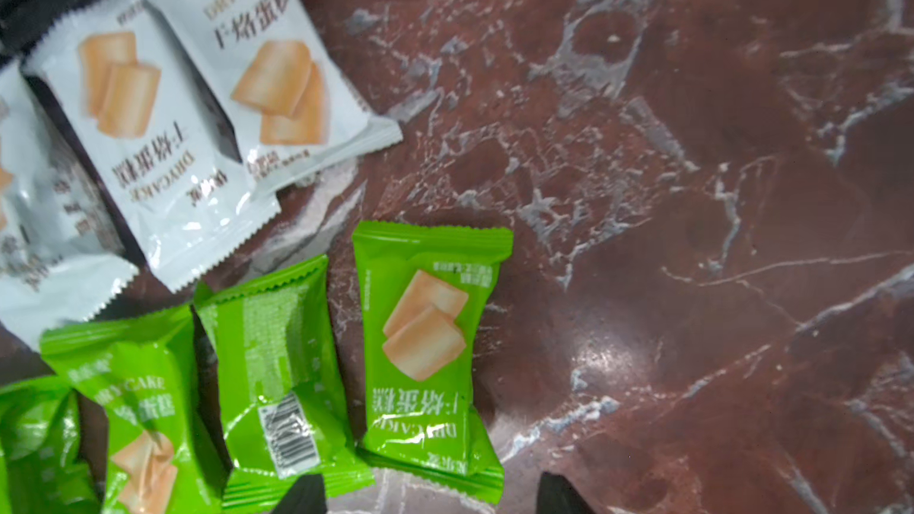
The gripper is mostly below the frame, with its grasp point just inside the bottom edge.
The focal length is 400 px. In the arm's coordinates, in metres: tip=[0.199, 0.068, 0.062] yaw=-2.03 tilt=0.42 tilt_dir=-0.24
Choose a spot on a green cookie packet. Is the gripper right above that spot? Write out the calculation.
Green cookie packet: pixel (5, 434)
Where the gripper would land: (441, 428)
Gap right in the picture ≈ -0.153 m
Gap up in the picture ≈ -0.008 m
Picture right, in the arm's axes = (cos(yaw), sin(yaw)) = (cos(-2.03), sin(-2.03)) = (-0.443, -0.896)
Picture up, in the arm's axes = (-sin(yaw), cos(yaw)) = (0.896, -0.443)
Move = gap right × picture right + gap up × picture up = -0.153 × (-0.443, -0.896) + (-0.008) × (0.896, -0.443) = (0.061, 0.141) m
Goal = tip + move = (0.199, 0.068) + (0.061, 0.141) = (0.260, 0.209) m
Distance to move = √(0.061² + 0.141²) = 0.154 m
Lined up (within 0.02 m)? 0.154 ≥ 0.02, so no
